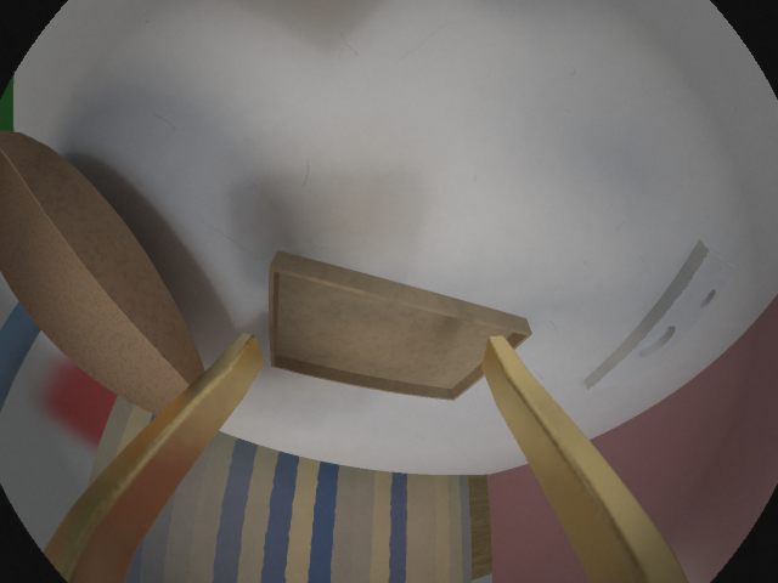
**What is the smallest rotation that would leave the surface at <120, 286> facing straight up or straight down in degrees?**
76°

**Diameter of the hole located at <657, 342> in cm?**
3.8cm

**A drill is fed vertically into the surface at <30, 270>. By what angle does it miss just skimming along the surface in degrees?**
45°

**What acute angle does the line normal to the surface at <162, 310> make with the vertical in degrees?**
55°

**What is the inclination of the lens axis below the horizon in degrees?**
46°

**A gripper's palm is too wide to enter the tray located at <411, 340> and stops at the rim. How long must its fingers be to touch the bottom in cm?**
0.8cm

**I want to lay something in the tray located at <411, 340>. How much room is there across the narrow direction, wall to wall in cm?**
7.6cm

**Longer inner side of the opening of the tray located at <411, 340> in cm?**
11.7cm

